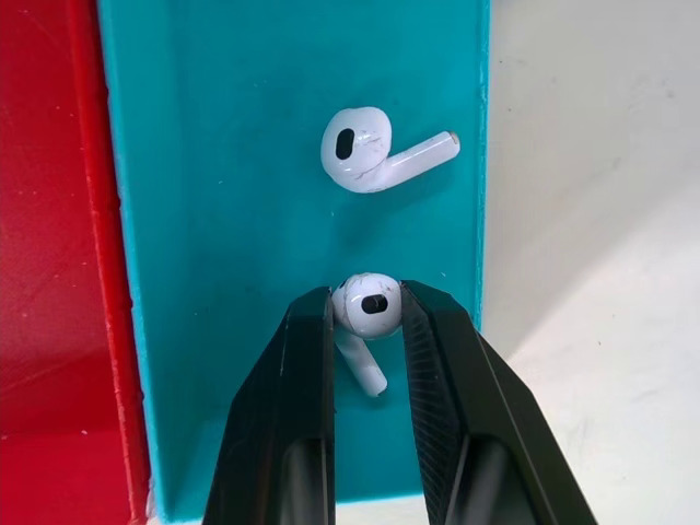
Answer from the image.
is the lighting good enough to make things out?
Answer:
Yes, the scene is evenly lit with only soft shadows.
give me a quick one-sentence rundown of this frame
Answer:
A black two-jaw gripper is closed around one of two white earbuds in a teal tray, with a red surface on the left and a pale surface on the right.
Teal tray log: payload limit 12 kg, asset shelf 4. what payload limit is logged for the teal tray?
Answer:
The teal tray's logged payload limit is 12 kg.
What depth does the camera see the blue tray seen at (x=218, y=218) at? No need to be exact.
Answer:
Roughly 5 inches.
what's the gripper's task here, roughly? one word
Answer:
Grasping
